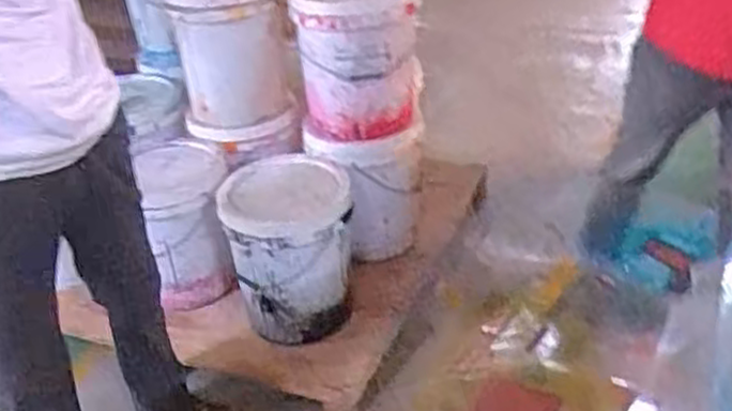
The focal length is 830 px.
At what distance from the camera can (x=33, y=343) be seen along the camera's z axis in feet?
4.998

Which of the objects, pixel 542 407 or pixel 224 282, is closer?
pixel 542 407

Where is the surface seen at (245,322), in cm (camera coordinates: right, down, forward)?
(-28.4, 27.7, 194.1)

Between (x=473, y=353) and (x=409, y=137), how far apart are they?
51.9cm

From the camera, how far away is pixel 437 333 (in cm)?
191.0

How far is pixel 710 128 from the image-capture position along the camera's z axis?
1.834 meters

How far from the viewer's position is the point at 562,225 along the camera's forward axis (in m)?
2.074

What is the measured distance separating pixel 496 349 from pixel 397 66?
0.667 metres

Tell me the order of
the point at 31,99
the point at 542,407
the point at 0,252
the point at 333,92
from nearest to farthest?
the point at 31,99
the point at 0,252
the point at 542,407
the point at 333,92

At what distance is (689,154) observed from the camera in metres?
1.886

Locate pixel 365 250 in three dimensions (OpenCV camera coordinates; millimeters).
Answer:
(-3, 111, 2027)

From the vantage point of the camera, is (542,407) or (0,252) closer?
(0,252)

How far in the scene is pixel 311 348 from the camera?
6.194 feet

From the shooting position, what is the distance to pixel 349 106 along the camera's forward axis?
1942 mm

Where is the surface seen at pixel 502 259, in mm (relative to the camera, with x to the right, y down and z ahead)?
(335, 135, 2093)

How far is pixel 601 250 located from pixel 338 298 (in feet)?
2.162

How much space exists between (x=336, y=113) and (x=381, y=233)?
323mm

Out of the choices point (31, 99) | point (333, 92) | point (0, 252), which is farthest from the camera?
point (333, 92)

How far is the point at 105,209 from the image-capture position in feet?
4.384

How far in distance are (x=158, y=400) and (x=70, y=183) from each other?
2.213ft

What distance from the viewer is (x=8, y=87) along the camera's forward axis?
3.670 feet

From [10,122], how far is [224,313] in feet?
3.023

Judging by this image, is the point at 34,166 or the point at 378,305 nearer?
the point at 34,166
